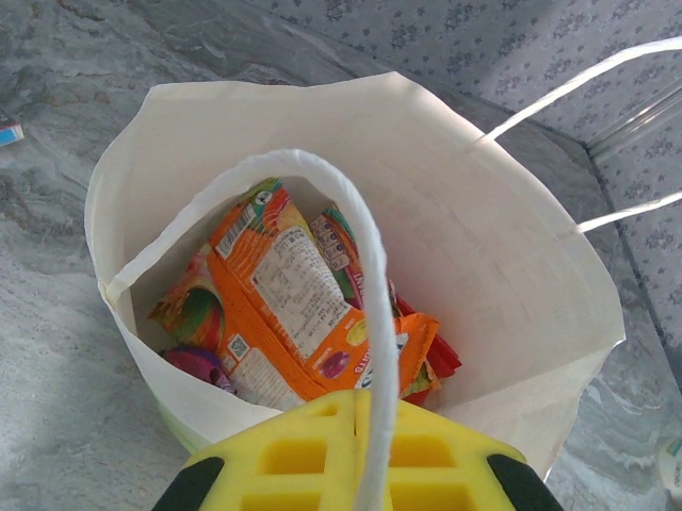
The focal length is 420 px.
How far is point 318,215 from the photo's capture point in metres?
0.276

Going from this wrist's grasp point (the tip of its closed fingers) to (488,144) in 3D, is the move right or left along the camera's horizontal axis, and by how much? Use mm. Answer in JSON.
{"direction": "right", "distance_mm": 73}

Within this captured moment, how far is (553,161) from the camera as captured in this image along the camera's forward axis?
0.795 m

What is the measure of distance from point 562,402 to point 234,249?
199mm

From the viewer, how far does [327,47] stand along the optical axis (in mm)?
613

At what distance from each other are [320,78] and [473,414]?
1.586 ft

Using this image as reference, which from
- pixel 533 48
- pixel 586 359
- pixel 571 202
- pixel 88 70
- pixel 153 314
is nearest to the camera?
pixel 586 359

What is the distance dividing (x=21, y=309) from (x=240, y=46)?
39.3cm

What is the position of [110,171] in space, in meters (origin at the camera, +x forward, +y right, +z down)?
(0.126, -0.071, -0.026)

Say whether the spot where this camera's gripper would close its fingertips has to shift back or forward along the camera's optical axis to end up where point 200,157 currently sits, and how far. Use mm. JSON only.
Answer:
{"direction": "forward", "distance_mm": 80}

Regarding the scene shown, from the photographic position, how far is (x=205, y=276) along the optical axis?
26.1 cm

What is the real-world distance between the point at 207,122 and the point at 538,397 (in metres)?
0.211

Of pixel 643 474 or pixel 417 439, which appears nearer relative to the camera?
pixel 417 439

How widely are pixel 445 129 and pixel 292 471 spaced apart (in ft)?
0.609

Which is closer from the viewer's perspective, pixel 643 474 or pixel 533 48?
pixel 643 474

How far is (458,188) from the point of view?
24.1cm

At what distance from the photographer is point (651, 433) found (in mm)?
591

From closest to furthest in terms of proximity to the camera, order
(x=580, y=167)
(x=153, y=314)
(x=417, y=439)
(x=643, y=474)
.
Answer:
(x=417, y=439) → (x=153, y=314) → (x=643, y=474) → (x=580, y=167)

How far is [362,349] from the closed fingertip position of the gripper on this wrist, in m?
0.138

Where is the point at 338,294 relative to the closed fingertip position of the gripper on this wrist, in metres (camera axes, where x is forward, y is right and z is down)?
(0.135, -0.006, -0.014)

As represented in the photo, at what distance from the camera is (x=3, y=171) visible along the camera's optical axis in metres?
0.339

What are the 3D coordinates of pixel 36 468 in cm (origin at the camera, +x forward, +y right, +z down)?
(27.4, -20.5, 14.1)

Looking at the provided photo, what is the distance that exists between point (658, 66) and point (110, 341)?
956 millimetres

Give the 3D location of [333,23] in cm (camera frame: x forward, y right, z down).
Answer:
(63.2, -2.0, -35.4)

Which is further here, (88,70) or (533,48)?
(533,48)

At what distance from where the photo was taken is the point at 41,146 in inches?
14.24

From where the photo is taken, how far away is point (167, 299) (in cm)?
27.2
